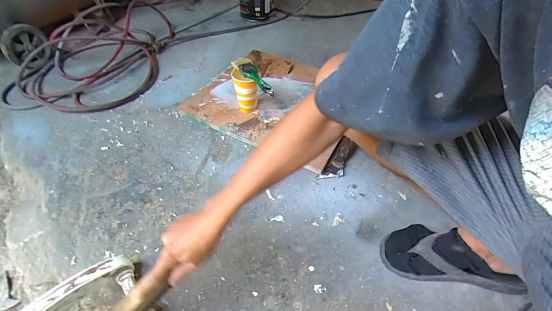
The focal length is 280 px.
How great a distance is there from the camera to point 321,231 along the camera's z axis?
2.045ft

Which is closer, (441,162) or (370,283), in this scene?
(441,162)

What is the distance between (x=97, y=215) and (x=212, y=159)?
0.949 feet

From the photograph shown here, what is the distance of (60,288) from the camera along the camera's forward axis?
1.555 ft

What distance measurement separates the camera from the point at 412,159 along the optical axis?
41.3 cm

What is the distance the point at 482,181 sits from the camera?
365mm

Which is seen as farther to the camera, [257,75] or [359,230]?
[257,75]

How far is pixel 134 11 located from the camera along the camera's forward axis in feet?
4.152

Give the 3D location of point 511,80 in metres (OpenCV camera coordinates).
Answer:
(0.179, -0.057, 0.214)

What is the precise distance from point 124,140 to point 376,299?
0.742m

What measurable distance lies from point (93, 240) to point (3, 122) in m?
0.571

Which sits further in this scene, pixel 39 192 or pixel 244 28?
pixel 244 28

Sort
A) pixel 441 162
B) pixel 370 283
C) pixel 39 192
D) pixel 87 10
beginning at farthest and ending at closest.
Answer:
1. pixel 87 10
2. pixel 39 192
3. pixel 370 283
4. pixel 441 162

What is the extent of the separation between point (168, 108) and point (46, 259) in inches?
19.58

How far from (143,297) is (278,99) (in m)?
0.649

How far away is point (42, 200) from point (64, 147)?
0.165m

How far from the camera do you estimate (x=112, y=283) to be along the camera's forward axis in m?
0.535

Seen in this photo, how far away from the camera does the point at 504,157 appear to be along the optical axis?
359 millimetres

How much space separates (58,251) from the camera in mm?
602

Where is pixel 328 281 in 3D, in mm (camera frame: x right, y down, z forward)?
(103, 247, 555)

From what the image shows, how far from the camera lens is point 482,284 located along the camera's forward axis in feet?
1.740

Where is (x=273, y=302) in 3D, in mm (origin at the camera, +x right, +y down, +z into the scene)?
(-5, 273, 526)

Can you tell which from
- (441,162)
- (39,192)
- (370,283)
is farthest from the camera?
(39,192)
